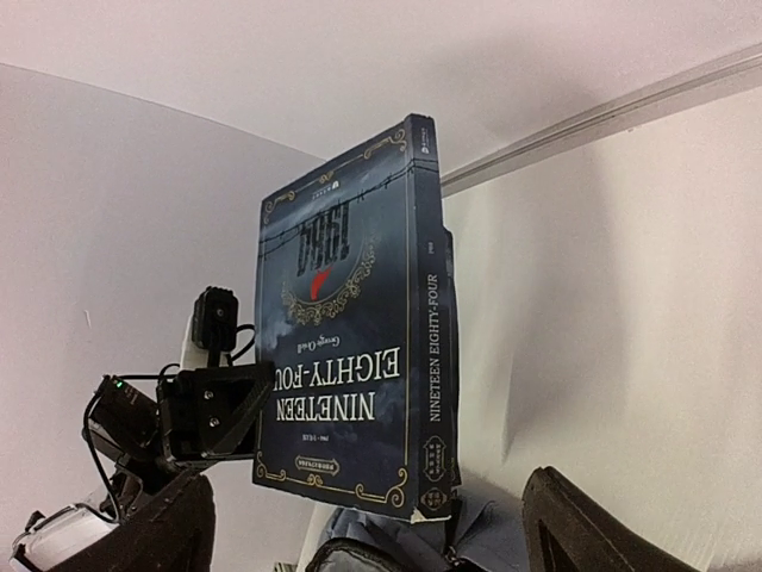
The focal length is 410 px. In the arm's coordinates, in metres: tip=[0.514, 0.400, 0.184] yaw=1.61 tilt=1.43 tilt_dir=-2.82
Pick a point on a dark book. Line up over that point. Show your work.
Dark book: pixel (355, 431)
Spot straight below the gripper: (685, 494)
Gap right in the picture ~ -0.080 m
Gap up in the picture ~ 0.056 m
Picture right, in the arm's axes = (cos(yaw), sin(yaw)) = (cos(1.61), sin(1.61)) = (-0.039, 0.999)
Picture up, in the arm's axes = (-sin(yaw), cos(yaw)) = (-0.999, -0.039)
Move = gap right * picture right + gap up * picture up = -0.080 * (-0.039, 0.999) + 0.056 * (-0.999, -0.039) = (-0.053, -0.082) m
Goal = tip + move = (0.514, 0.400) + (-0.053, -0.082) = (0.461, 0.318) m
Distance to move = sqrt((-0.053)**2 + (-0.082)**2) = 0.098 m
Lined up to begin with (within 0.02 m)? 0.098 >= 0.02, so no
